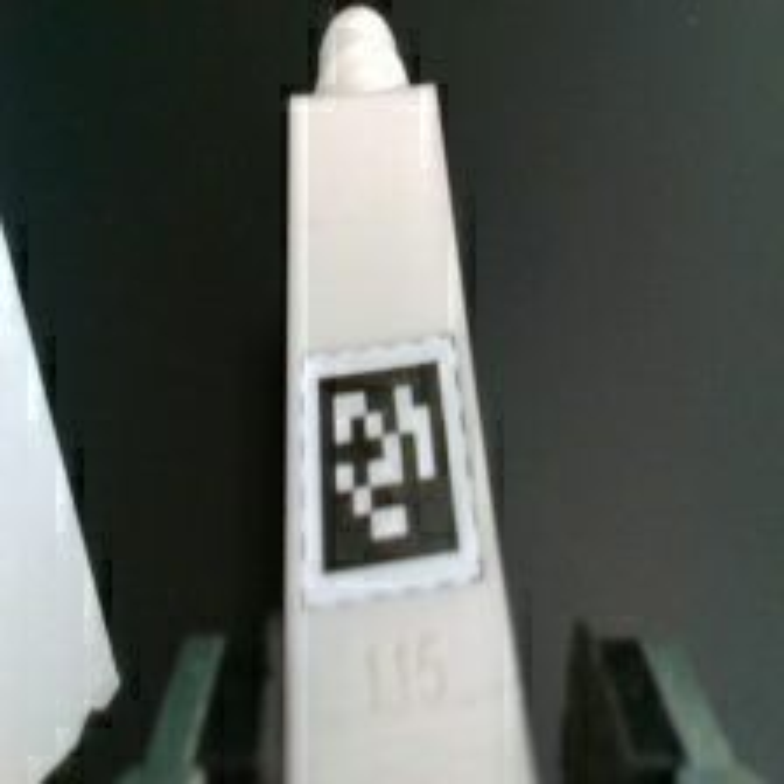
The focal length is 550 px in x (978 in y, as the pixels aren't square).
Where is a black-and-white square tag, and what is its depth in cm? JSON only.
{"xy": [386, 488], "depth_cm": 8.3}
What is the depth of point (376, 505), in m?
0.08
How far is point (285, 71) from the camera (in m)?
0.17
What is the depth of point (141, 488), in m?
0.12
